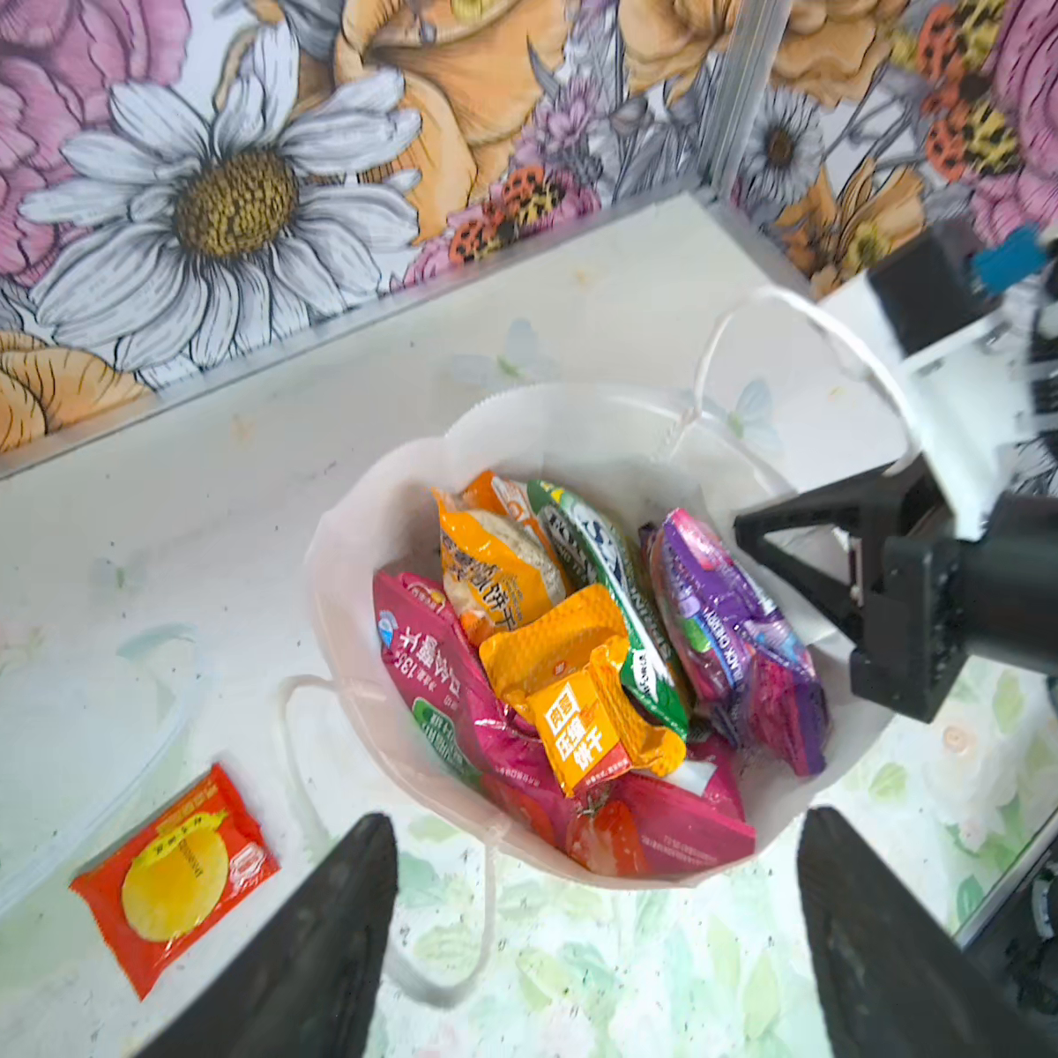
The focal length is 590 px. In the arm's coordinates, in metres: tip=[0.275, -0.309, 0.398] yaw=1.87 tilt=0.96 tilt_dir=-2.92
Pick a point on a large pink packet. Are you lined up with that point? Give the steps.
Large pink packet: at (450, 690)
Spot straight below the gripper: (553, 853)
Offset right in the image ≈ -0.048 m
Offset up in the image ≈ 0.064 m
Image right, in the arm's axes = (cos(yaw), sin(yaw)) = (cos(1.87), sin(1.87)) = (-0.295, 0.956)
Image up, in the arm's axes = (-sin(yaw), cos(yaw)) = (-0.956, -0.295)
Move = offset right * image right + offset up * image up = -0.048 * (-0.295, 0.956) + 0.064 * (-0.956, -0.295) = (-0.047, -0.065) m
Target = tip + move = (0.275, -0.309) + (-0.047, -0.065) = (0.228, -0.374) m
Length of the move = sqrt((-0.047)^2 + (-0.065)^2) = 0.080 m
Lined up (within 0.02 m)? 0.080 >= 0.02, so no
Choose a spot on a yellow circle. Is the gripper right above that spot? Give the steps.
Yellow circle: at (175, 880)
Spot straight below the gripper: (553, 853)
Offset right in the image ≈ -0.233 m
Offset up in the image ≈ -0.013 m
Image right, in the arm's axes = (cos(yaw), sin(yaw)) = (cos(1.87), sin(1.87)) = (-0.295, 0.956)
Image up, in the arm's axes = (-sin(yaw), cos(yaw)) = (-0.956, -0.295)
Move = offset right * image right + offset up * image up = -0.233 * (-0.295, 0.956) + (-0.013) * (-0.956, -0.295) = (0.081, -0.219) m
Target = tip + move = (0.275, -0.309) + (0.081, -0.219) = (0.356, -0.528) m
Length of the move = sqrt(0.081^2 + (-0.219)^2) = 0.233 m
Lined up (within 0.02 m)? 0.233 >= 0.02, so no
